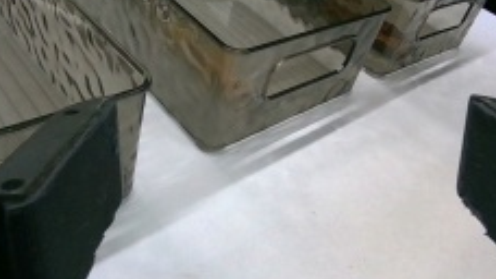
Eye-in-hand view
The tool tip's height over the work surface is 13.4 cm.
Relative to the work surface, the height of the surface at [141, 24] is 4.6 cm.
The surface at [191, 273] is 0.0 cm above the work surface.
